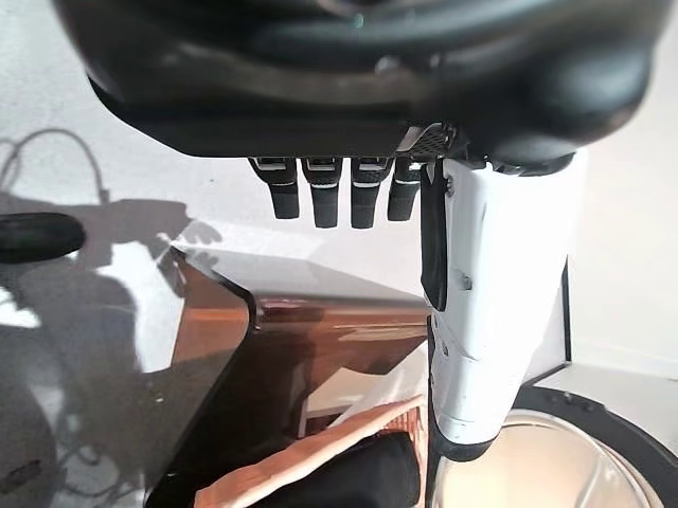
i need the depth for pixel (607, 464)
A. 25.0 cm
B. 45.7 cm
Answer:
B.
How far is pixel (156, 392) from where the picture was taken?
A. 27.8 cm
B. 56.4 cm
Answer:
B.
How far is pixel (405, 449) from pixel (19, 398)?
A. 51.8 cm
B. 24.6 cm
C. 109.2 cm
Answer:
A.
what is distance of pixel (602, 164) to the camera
A. 123.1 cm
B. 649.7 cm
C. 373.2 cm
D. 214.3 cm
Answer:
A.
distance camera pixel (405, 449)
A. 18.7 cm
B. 35.8 cm
C. 5.1 cm
D. 9.8 cm
Answer:
B.
camera to pixel (19, 398) distance pls
A. 46.7 cm
B. 95.4 cm
Answer:
A.
Would pixel (275, 287) be more than 50 cm from the camera in this shot?
A. No
B. Yes
Answer:
A.
How far away from the viewer does pixel (594, 347) sit?
A. 217.4 cm
B. 144.2 cm
C. 327.9 cm
Answer:
B.
